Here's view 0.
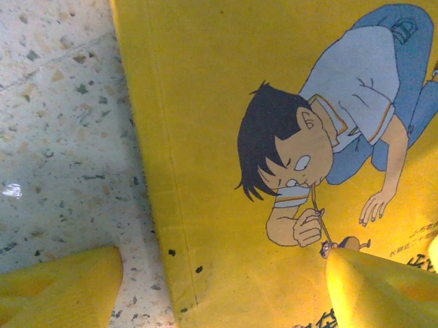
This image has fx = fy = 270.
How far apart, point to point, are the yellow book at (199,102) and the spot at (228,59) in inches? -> 0.6in
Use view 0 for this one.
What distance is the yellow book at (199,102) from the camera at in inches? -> 3.0in
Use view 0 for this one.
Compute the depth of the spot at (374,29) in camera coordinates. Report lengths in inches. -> 3.4in
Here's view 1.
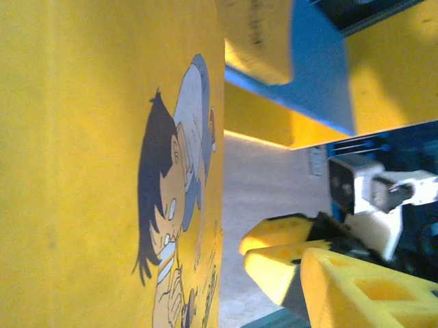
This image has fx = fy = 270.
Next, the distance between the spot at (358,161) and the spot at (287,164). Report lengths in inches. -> 14.5in
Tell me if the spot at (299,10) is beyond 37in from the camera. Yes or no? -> no
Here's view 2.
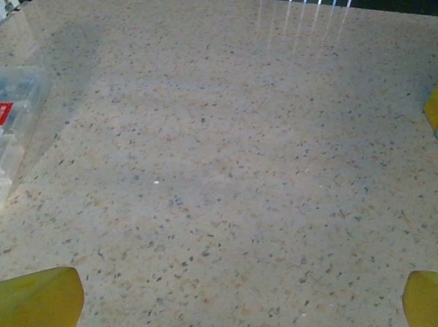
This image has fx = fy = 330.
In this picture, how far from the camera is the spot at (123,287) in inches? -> 6.4in
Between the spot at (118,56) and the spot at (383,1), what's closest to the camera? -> the spot at (118,56)
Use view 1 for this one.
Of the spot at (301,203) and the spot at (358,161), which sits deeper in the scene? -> the spot at (301,203)
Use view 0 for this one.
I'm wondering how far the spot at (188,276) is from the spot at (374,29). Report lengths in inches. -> 4.0in
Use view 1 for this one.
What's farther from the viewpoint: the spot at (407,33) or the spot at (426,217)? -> the spot at (426,217)
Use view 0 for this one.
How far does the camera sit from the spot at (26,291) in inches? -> 2.7in
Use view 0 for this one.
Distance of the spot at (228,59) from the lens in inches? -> 2.9in
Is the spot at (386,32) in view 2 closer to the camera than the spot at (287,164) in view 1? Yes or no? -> yes
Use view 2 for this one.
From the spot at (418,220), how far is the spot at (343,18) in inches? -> 11.1in
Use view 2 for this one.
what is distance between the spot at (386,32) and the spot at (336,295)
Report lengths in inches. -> 12.8in
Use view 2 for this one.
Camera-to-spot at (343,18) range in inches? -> 14.9in
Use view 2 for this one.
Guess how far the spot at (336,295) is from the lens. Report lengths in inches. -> 6.3in
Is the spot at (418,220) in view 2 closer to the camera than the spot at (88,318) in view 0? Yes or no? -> no
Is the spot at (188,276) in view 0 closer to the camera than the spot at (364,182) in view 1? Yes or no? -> yes
